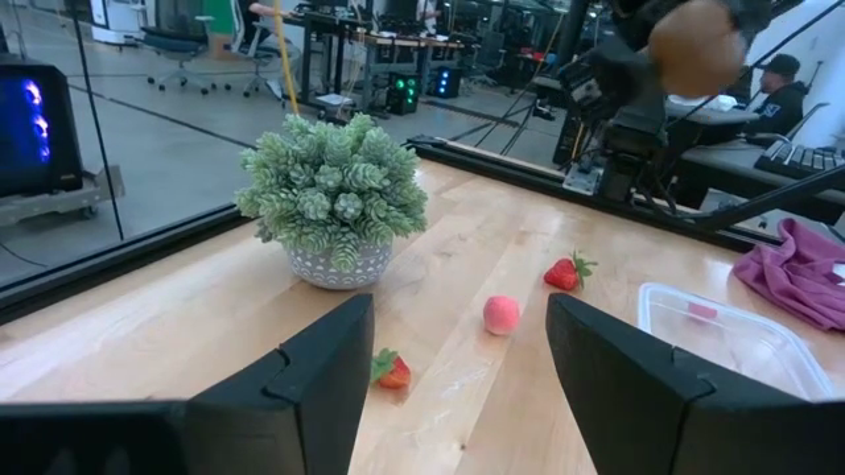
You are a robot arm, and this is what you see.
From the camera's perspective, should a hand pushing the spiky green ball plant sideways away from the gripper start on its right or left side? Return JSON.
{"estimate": "right"}

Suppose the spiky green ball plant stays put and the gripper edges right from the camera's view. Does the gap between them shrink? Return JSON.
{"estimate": "no"}

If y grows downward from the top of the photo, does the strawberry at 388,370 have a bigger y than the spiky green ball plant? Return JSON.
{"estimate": "yes"}

